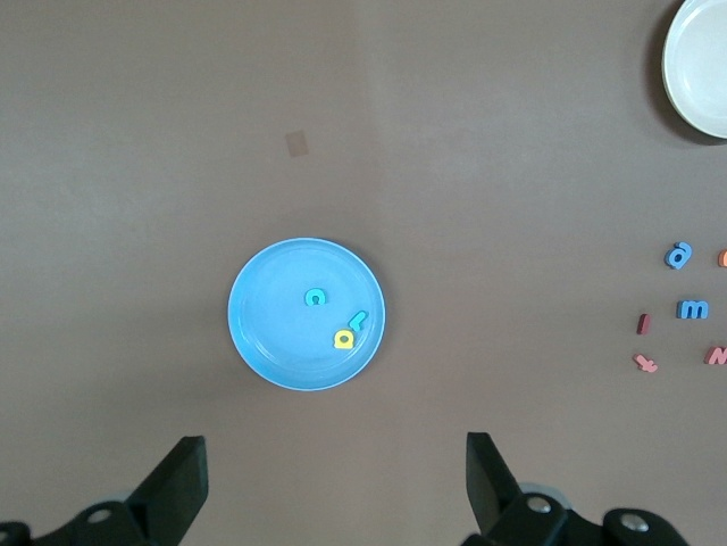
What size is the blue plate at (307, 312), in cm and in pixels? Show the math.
Real span ≈ 19.6 cm
Edge pixels: (228, 314), (384, 314)
Span in pixels = 384 − 228 = 156 px
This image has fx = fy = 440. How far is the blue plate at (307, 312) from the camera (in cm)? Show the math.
Distance from the camera = focal length × real span ÷ span in pixels = 440 × 19.6 ÷ 156 = 55.3 cm
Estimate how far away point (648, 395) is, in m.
0.609
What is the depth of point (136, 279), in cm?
56.5
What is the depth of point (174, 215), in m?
0.555
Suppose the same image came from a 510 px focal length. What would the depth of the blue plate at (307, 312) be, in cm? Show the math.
Distance from the camera = focal length × real span ÷ span in pixels = 510 × 19.6 ÷ 156 = 64.1 cm
